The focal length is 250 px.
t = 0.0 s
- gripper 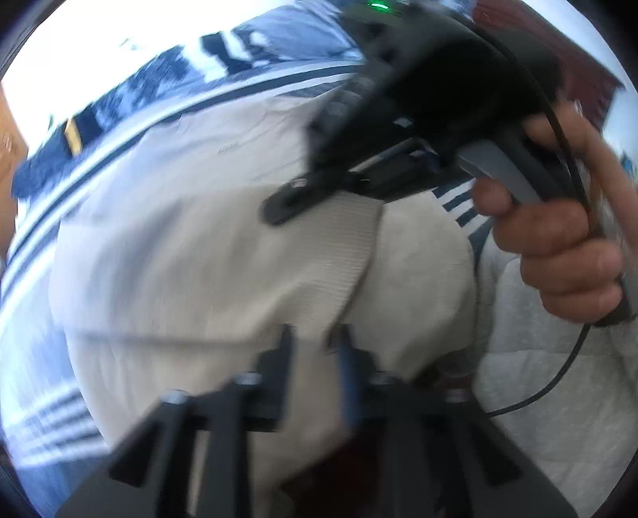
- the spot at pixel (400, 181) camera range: 111 millimeters
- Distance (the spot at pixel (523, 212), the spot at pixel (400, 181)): 65 millimeters
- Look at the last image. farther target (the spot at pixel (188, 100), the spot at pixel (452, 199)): the spot at pixel (188, 100)
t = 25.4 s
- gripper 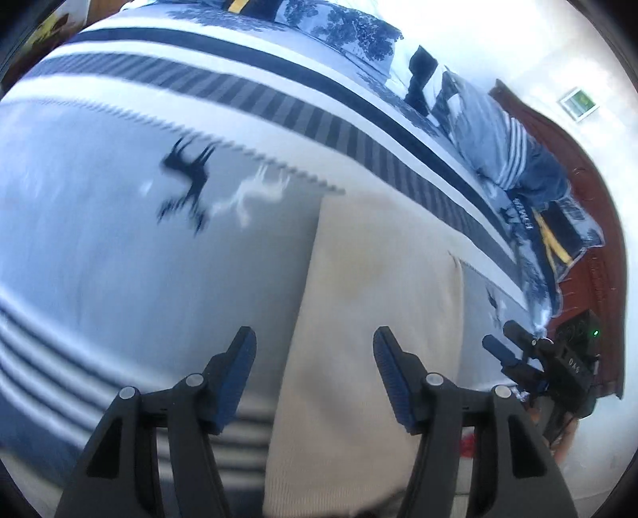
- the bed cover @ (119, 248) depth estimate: 148 millimeters
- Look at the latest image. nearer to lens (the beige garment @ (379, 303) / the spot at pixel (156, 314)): the spot at pixel (156, 314)
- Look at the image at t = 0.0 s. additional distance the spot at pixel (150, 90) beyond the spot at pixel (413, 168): 436 millimeters
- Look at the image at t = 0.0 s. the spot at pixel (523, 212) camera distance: 81 millimeters
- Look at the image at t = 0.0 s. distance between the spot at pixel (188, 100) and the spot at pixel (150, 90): 246 millimeters
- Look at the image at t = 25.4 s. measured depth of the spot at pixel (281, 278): 211 millimeters
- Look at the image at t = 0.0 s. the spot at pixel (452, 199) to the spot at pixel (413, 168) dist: 239 millimeters
